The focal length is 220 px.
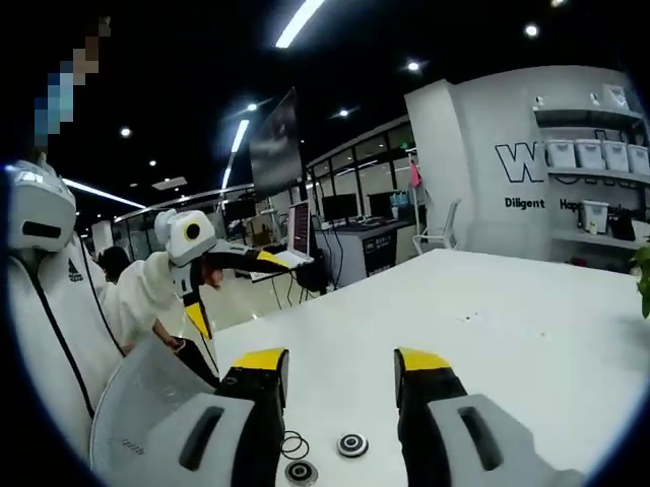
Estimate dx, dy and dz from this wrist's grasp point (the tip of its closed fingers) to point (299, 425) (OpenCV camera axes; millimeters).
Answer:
(-62, 226, 136)

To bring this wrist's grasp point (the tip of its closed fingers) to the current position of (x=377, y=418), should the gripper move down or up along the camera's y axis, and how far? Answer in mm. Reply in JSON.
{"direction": "down", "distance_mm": 207}

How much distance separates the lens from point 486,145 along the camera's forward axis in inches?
69.83

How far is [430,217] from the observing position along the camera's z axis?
98.18 inches

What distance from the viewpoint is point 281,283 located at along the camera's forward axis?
338.7 centimetres

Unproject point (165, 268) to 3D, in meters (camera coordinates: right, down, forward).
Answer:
(-0.272, 0.030, 0.265)

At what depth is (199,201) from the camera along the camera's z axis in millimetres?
4991

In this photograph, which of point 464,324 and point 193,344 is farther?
point 193,344

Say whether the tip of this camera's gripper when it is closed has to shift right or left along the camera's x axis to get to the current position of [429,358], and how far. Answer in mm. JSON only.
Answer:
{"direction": "right", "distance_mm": 39}

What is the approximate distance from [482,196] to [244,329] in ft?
8.380

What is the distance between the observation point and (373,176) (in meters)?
4.136

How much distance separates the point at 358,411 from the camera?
0.926 feet

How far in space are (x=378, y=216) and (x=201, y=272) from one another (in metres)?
3.406

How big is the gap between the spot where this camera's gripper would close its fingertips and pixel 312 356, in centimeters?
37.7

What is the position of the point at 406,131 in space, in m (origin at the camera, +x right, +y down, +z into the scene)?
(1.265, -2.087, 3.223)

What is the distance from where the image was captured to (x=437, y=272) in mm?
821

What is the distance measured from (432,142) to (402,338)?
252.8 centimetres

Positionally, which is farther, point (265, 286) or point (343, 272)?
point (265, 286)

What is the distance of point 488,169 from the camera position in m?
1.854

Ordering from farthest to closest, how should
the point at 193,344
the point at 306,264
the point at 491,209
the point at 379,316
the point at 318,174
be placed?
1. the point at 318,174
2. the point at 491,209
3. the point at 193,344
4. the point at 306,264
5. the point at 379,316

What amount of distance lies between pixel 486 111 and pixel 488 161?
0.637 m

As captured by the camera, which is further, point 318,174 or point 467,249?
point 318,174

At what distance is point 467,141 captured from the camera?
1.912 meters

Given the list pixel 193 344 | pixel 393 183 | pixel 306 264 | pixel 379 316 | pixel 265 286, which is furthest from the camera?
pixel 393 183

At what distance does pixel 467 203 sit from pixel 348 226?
149.4 centimetres

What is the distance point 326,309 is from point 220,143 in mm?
3953

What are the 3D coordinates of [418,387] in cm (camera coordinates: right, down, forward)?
(3.1, 5.0, 6.3)
